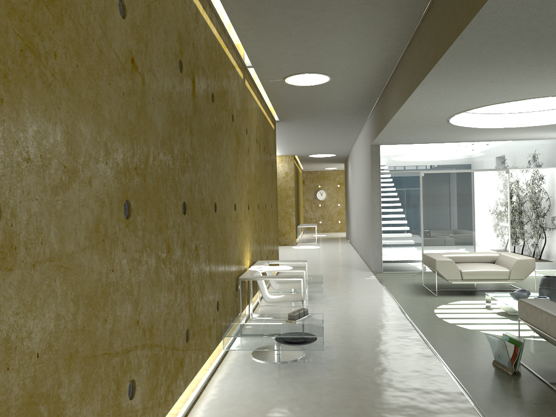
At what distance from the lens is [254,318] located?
4.96 meters

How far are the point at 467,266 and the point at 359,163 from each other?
6.10 meters

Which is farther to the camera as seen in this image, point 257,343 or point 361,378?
point 257,343

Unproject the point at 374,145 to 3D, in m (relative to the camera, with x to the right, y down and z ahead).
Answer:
(2.05, -1.33, 10.20)

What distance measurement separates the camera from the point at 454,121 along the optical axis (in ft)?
25.4

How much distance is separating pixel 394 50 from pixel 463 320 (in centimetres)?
339

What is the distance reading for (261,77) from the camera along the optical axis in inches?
273

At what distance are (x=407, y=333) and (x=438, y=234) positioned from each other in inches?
201

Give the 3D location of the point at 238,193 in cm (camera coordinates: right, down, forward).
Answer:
(-46, -17, 560)

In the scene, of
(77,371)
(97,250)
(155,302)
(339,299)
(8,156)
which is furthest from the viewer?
(339,299)

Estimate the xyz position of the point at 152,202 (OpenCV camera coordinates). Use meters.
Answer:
(-0.72, -0.03, 2.75)

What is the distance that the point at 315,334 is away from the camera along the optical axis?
4296 millimetres

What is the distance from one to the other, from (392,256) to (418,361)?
19.3ft

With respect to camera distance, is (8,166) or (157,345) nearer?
(8,166)

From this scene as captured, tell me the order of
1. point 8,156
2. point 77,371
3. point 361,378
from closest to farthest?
point 8,156 < point 77,371 < point 361,378

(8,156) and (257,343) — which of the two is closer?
(8,156)

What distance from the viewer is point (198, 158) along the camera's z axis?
150 inches

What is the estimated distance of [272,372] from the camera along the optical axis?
4.21m

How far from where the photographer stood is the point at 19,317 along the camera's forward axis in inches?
60.2

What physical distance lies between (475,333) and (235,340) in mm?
2687

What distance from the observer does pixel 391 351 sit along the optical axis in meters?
4.72

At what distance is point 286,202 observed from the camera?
57.5ft

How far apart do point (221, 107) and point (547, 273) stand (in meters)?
7.90
